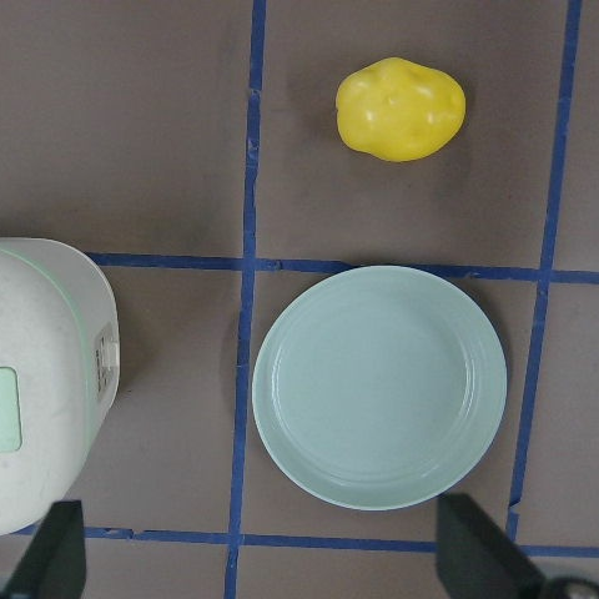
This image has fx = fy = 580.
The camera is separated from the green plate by 476 millimetres.
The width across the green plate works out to 203 millimetres.
